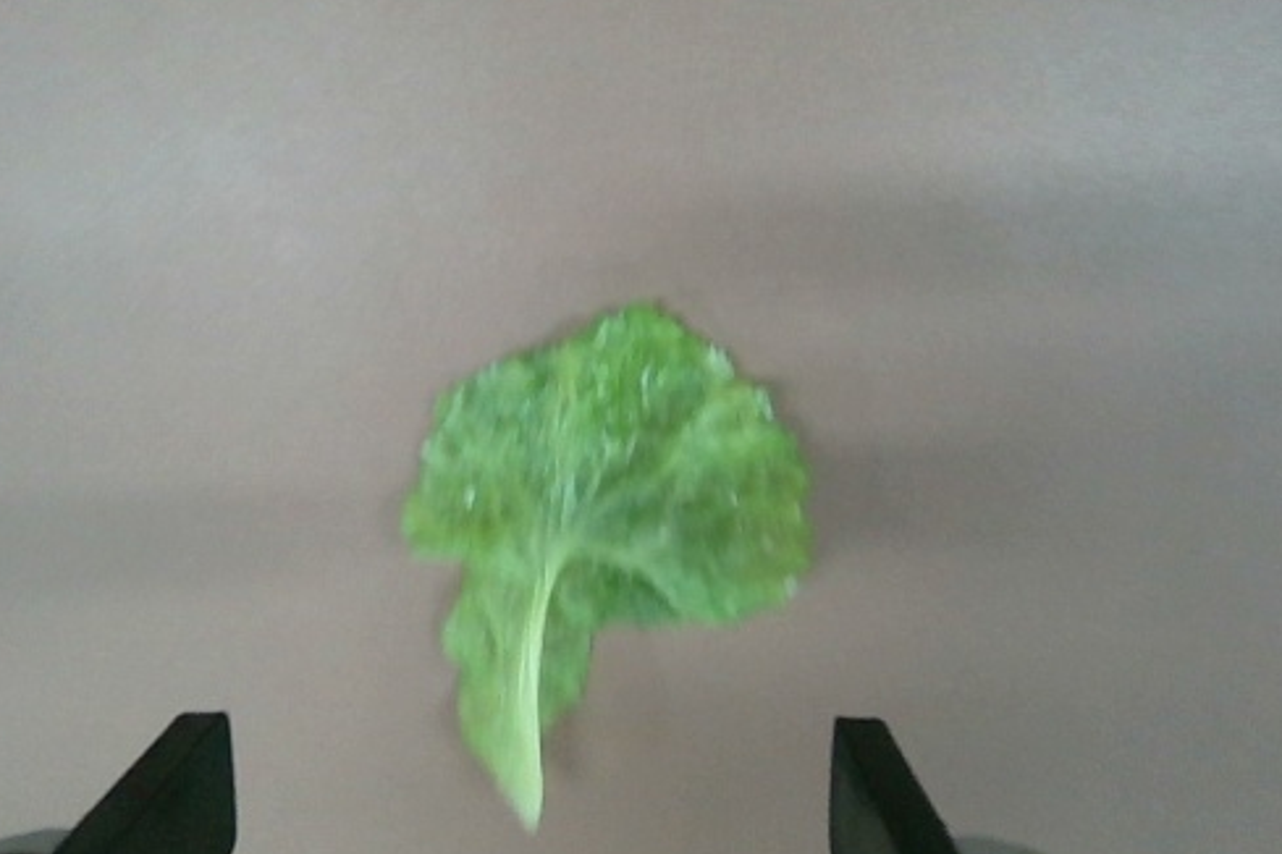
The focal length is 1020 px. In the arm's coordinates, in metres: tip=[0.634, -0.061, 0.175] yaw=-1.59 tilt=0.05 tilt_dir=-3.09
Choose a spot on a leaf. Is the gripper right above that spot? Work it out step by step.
Leaf: at (606, 483)
Where the gripper would land: (562, 509)
Offset right in the image ≈ 0.015 m
Offset up in the image ≈ 0.009 m
Image right, in the arm's axes = (cos(yaw), sin(yaw)) = (cos(-1.59), sin(-1.59)) = (-0.019, -1.000)
Image up, in the arm's axes = (-sin(yaw), cos(yaw)) = (1.000, -0.019)
Move = offset right × image right + offset up × image up = 0.015 × (-0.019, -1.000) + 0.009 × (1.000, -0.019) = (0.009, -0.015) m
Goal = tip + move = (0.634, -0.061) + (0.009, -0.015) = (0.643, -0.076) m
Distance to move = √(0.009² + (-0.015)²) = 0.017 m
Lined up (within 0.02 m)? 0.017 < 0.02, so yes
